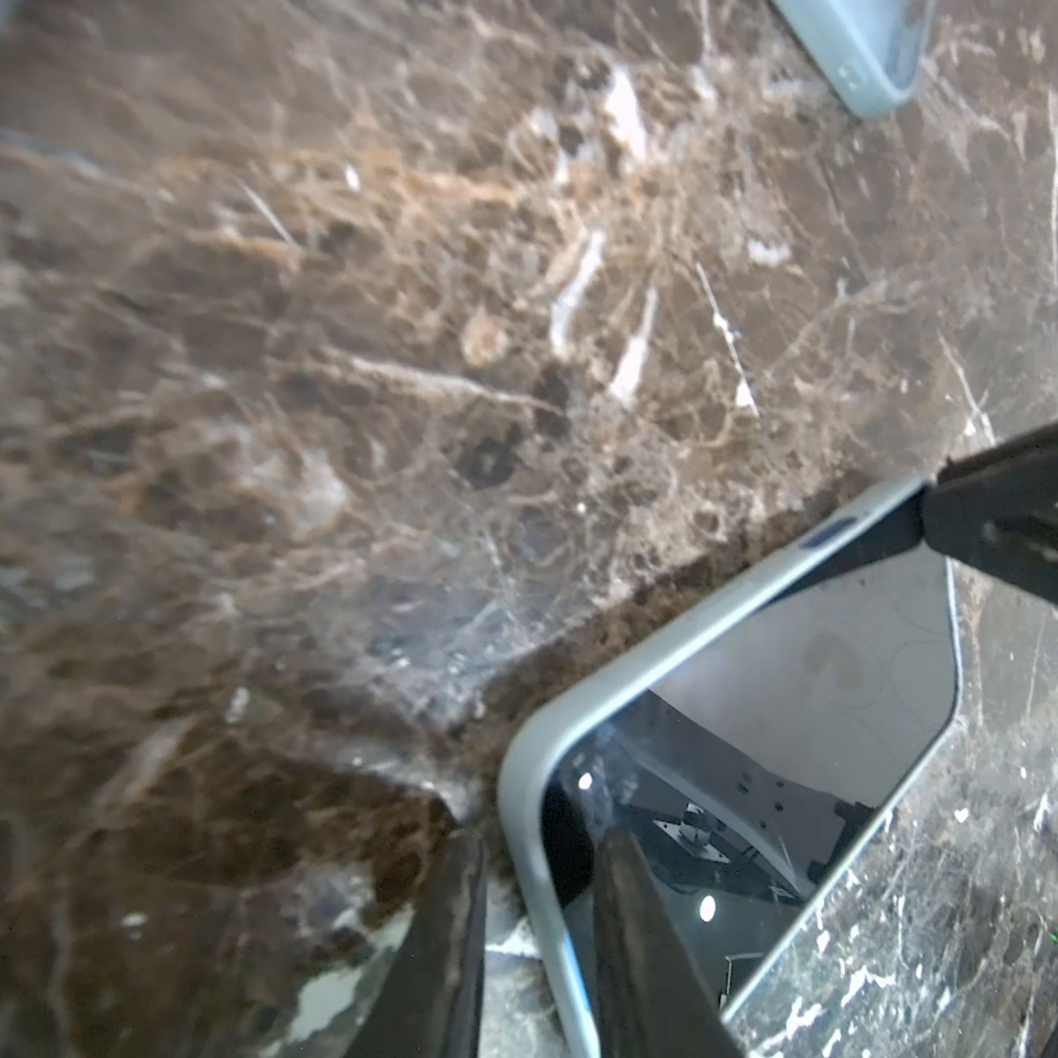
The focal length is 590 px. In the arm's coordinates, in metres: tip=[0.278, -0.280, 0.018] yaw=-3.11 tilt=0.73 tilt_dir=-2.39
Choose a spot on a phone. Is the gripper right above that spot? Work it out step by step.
Phone: at (748, 740)
Going straight down, the gripper lands at: (532, 871)
Gap right in the picture ≈ 0.052 m
Gap up in the picture ≈ 0.009 m
Picture right, in the arm's axes = (cos(yaw), sin(yaw)) = (cos(-3.11), sin(-3.11)) = (-1.000, -0.032)
Picture up, in the arm's axes = (-sin(yaw), cos(yaw)) = (0.032, -1.000)
Move = gap right × picture right + gap up × picture up = 0.052 × (-1.000, -0.032) + 0.009 × (0.032, -1.000) = (-0.052, -0.011) m
Target = tip + move = (0.278, -0.280) + (-0.052, -0.011) = (0.226, -0.291) m
Length of the move = √((-0.052)² + (-0.011)²) = 0.053 m
Lined up (within 0.02 m)? 0.053 ≥ 0.02, so no
